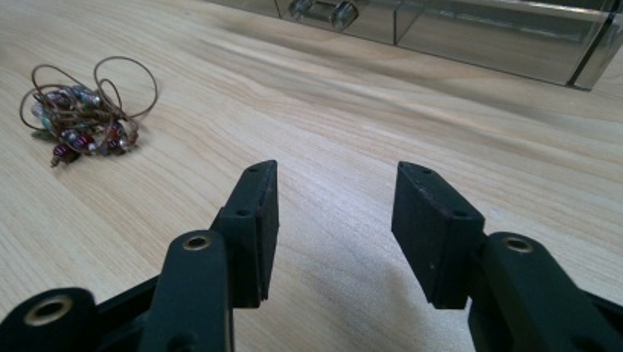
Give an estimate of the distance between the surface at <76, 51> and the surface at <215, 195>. Looks like 20.5 cm.
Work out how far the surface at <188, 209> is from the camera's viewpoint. Roughly 14.5 cm from the viewpoint.
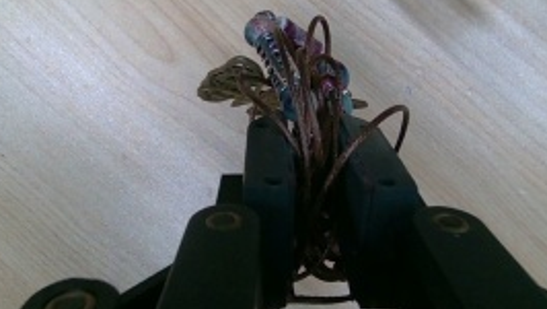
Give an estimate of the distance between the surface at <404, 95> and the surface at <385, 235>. Looks like 9.6 cm.
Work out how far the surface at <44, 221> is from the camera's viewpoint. Roughly 17.3 cm from the viewpoint.
